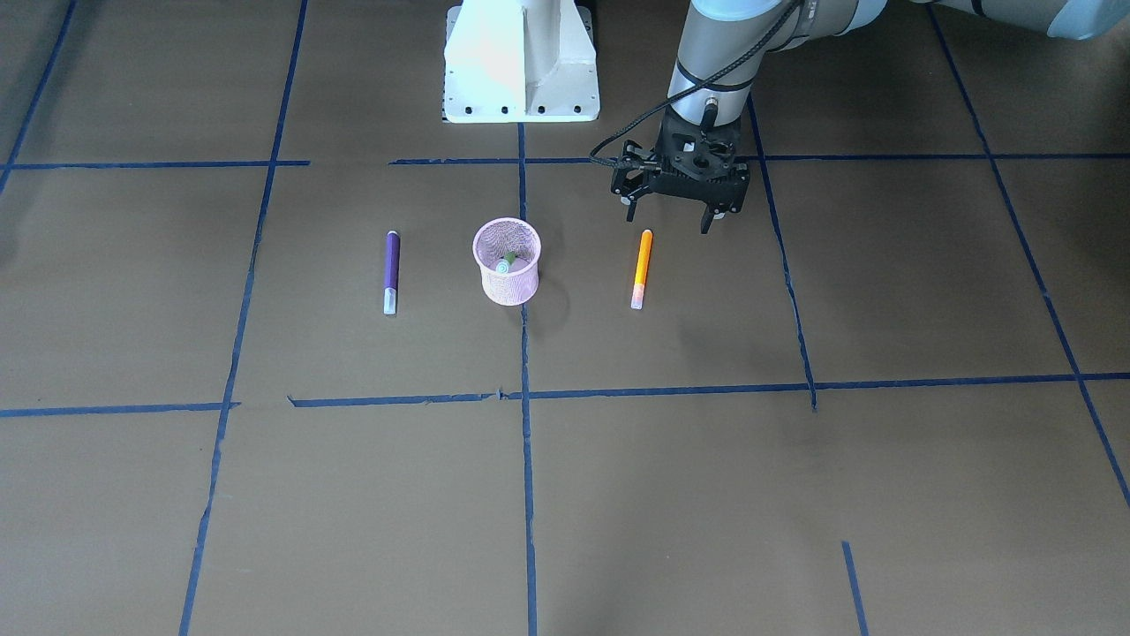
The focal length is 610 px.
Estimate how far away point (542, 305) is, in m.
0.89
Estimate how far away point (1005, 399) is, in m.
0.86
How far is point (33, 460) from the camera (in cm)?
77.3
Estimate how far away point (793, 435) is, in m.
0.83
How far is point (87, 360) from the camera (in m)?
0.83
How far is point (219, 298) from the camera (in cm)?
87.6
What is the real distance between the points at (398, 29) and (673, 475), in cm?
91.4
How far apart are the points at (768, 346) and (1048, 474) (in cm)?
39.9
